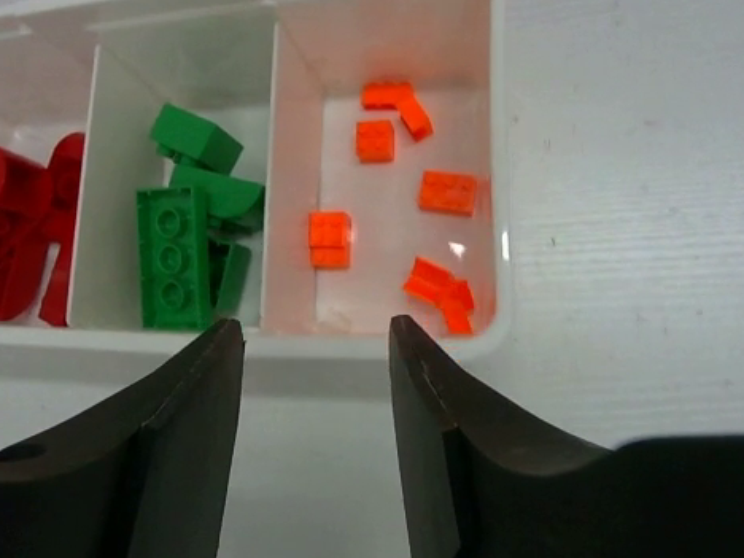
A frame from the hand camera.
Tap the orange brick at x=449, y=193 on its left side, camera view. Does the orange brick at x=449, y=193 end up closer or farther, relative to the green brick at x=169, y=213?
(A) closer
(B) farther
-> (B) farther
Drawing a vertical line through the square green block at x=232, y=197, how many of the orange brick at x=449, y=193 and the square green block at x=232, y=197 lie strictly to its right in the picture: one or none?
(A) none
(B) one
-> (B) one
